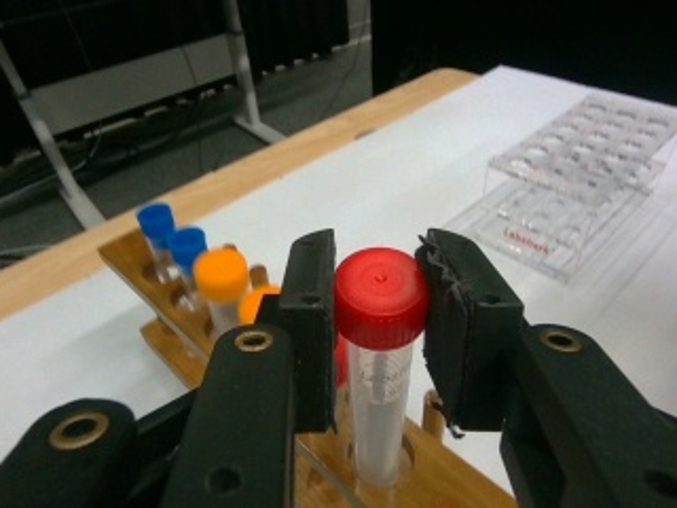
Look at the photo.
closer to viewer the spot at pixel (320, 409) vs the spot at pixel (523, 142):
The spot at pixel (320, 409)
the spot at pixel (673, 240) camera depth:
360 millimetres
camera-to-spot at pixel (41, 341) distance:
321 millimetres
dist the spot at pixel (168, 41) to the spot at pixel (41, 341):
1883 millimetres
